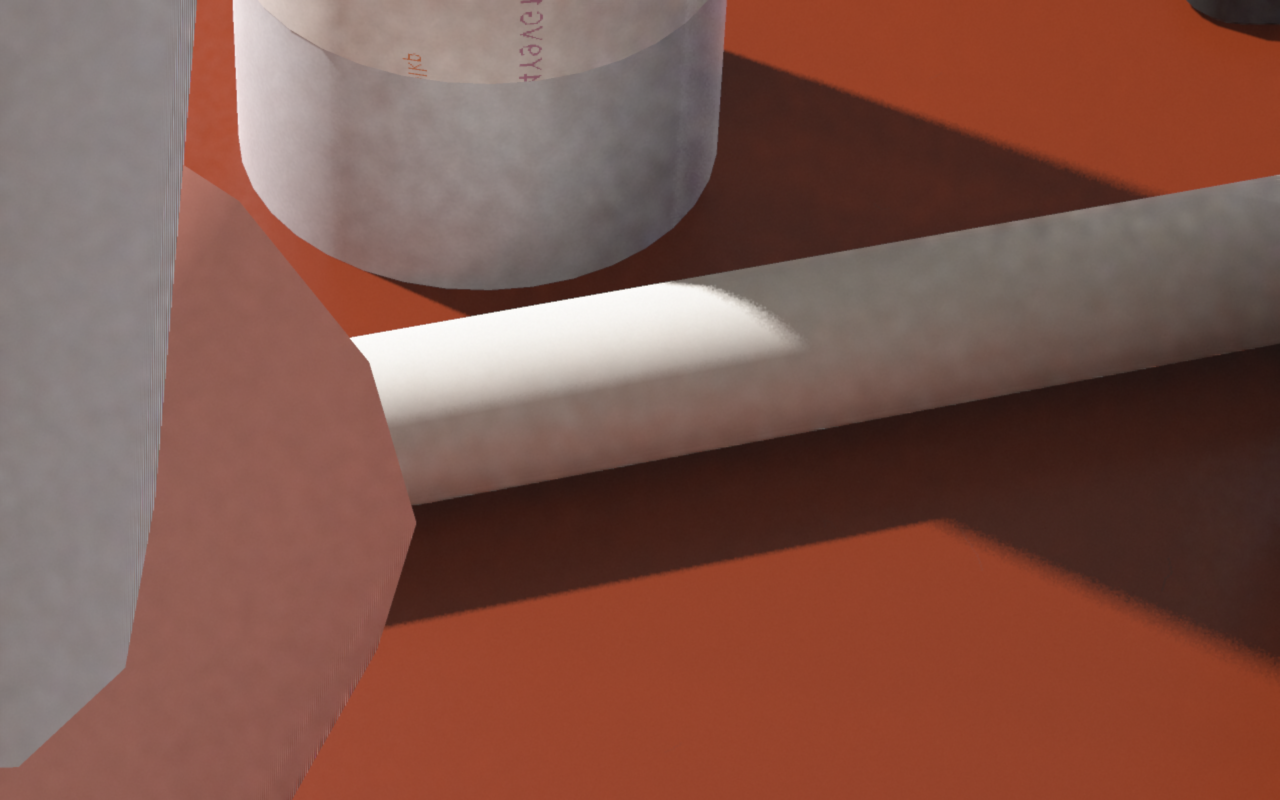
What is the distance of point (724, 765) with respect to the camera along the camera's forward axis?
1.689 feet

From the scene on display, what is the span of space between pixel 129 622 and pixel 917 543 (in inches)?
9.98

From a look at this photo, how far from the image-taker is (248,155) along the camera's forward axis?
59.6 centimetres

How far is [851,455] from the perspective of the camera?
55.9cm

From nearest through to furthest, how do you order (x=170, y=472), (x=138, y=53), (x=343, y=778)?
1. (x=138, y=53)
2. (x=170, y=472)
3. (x=343, y=778)

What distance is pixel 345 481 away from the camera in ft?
1.113

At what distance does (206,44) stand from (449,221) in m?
0.073

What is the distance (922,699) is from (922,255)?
0.068 metres

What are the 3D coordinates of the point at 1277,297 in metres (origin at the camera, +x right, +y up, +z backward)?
(0.093, 0.015, -0.562)

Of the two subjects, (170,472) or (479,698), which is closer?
(170,472)

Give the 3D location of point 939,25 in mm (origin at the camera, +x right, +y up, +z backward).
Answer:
(50, 62, -635)

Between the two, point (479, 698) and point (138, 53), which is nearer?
point (138, 53)

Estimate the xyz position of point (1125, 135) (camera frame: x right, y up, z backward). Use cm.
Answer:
(7.8, 4.2, -61.6)

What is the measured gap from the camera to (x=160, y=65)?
26.2cm

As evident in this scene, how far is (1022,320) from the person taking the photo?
0.552m

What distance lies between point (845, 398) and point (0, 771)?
26.5cm

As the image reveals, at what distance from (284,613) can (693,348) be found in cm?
21.5

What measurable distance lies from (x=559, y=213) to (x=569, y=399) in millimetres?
49

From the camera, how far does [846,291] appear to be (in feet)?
1.796

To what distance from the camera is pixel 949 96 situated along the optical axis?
2.038 ft

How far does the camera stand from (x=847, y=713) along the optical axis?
522mm

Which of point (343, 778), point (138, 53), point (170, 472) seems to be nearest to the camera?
point (138, 53)
